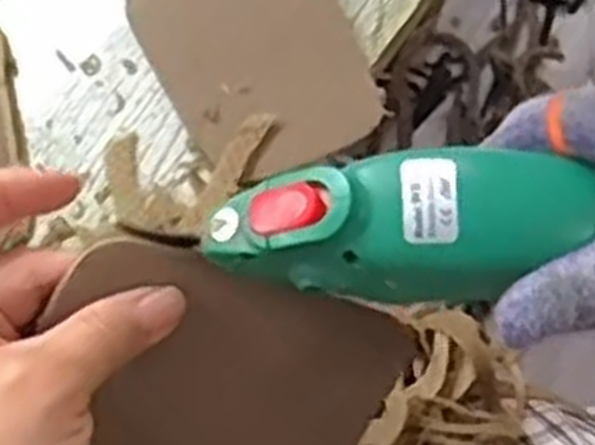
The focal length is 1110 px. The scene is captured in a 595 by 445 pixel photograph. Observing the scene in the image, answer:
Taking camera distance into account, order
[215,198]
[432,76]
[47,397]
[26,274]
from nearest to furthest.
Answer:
[47,397], [26,274], [215,198], [432,76]

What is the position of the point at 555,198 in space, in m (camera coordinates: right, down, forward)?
(0.077, -0.007, 0.325)

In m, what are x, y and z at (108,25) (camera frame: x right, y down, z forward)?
(-0.086, -0.090, 0.530)

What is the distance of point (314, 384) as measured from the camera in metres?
0.367

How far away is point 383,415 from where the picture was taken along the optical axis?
454 mm

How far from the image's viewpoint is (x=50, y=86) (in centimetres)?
51.7

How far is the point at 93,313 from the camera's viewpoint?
32.9cm

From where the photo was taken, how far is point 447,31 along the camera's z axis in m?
1.162

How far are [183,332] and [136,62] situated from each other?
8.13 inches

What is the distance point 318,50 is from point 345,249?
0.209 metres

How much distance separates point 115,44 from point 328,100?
0.342 ft

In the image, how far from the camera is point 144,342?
340 mm

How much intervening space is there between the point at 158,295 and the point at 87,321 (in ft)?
0.082

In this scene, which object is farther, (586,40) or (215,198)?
(586,40)

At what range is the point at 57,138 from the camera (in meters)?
0.506

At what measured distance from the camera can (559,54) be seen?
3.706ft

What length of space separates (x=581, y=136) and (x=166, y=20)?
255mm

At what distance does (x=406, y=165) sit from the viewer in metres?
0.319

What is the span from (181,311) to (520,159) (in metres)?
0.113

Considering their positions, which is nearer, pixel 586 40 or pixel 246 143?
pixel 246 143

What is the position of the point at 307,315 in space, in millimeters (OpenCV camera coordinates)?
(3, 30, 359)

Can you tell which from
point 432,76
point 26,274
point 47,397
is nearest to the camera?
point 47,397

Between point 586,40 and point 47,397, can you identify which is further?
point 586,40
